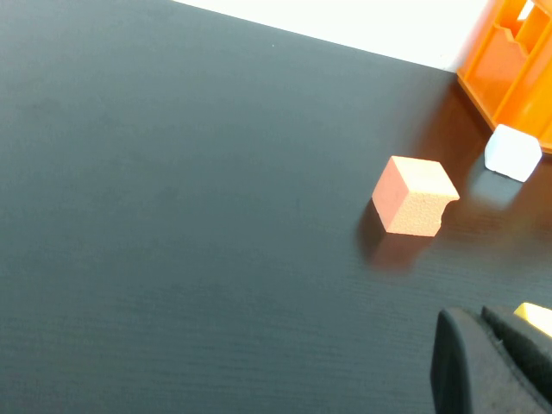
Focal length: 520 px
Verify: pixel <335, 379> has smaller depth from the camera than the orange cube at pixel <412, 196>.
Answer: Yes.
